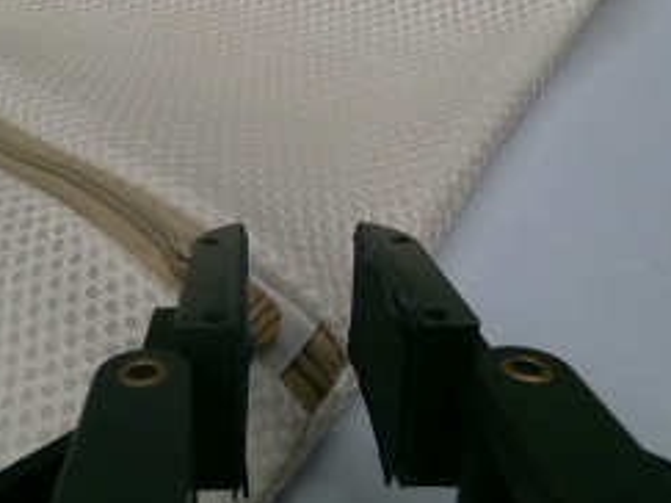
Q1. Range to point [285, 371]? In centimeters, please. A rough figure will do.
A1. Approximately 11 cm.

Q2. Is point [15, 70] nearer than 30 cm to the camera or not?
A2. Yes.

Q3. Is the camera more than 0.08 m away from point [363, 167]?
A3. Yes.

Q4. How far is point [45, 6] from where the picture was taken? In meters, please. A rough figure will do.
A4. It's 0.19 m away.

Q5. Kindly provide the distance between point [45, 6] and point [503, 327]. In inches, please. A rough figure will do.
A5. I'd say 7 in.

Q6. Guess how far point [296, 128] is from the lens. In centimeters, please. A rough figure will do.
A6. The depth is 17 cm.

